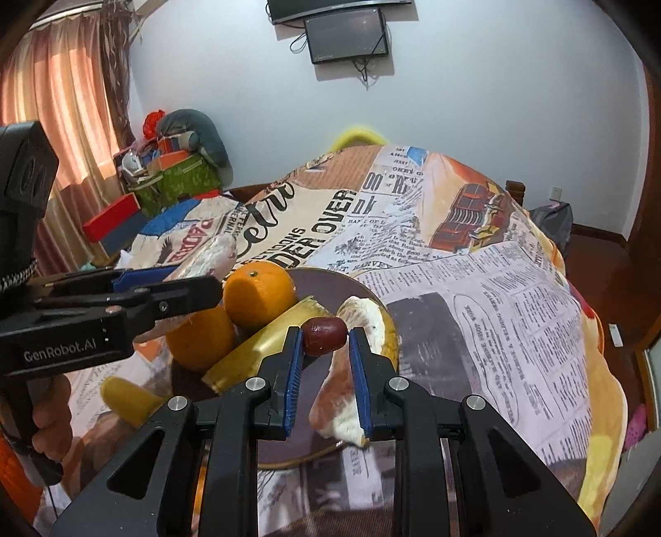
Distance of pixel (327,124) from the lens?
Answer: Somewhere near 49 in.
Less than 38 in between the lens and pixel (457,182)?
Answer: Yes
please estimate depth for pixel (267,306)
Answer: The camera is 8 in from pixel (267,306).
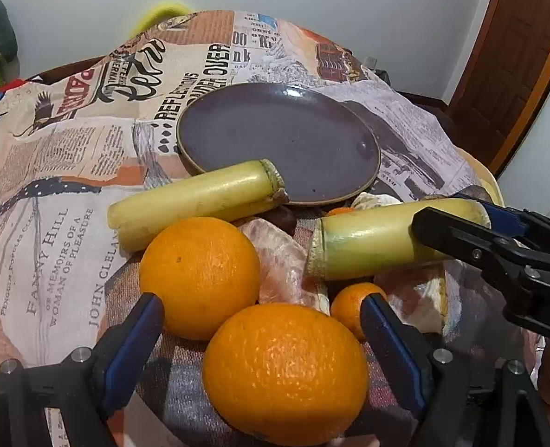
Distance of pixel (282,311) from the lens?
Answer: Somewhere near 4 in.
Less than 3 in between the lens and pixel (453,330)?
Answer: No
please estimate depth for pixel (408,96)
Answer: The camera is 74 in from pixel (408,96).
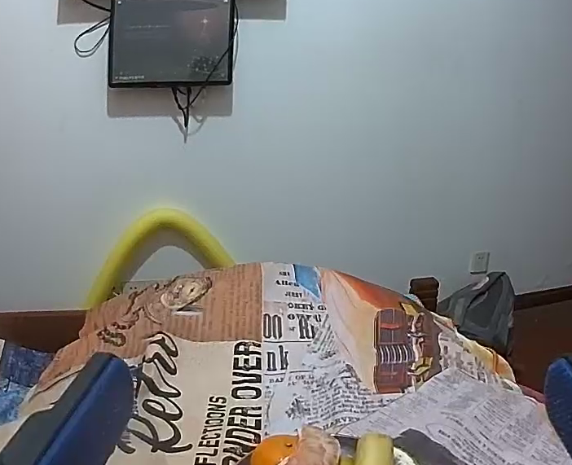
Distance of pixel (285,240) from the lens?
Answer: Somewhere near 71 in.
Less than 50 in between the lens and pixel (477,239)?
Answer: No
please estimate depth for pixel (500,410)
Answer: The camera is 22 in from pixel (500,410).
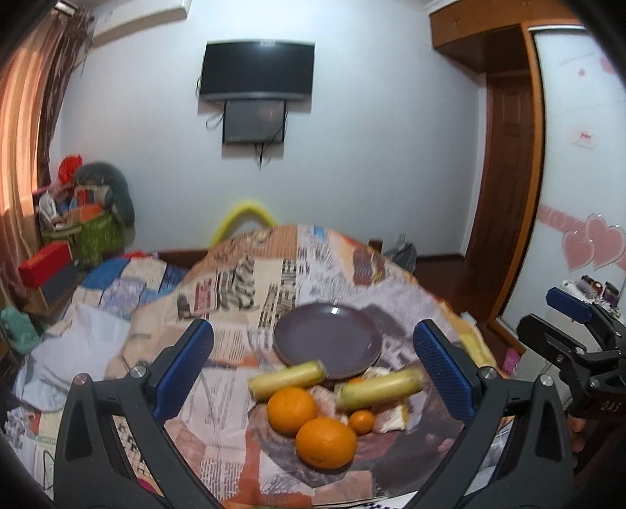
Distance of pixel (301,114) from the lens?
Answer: Somewhere near 56 in.
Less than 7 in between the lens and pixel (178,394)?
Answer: Yes
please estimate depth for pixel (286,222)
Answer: The camera is 67 in from pixel (286,222).
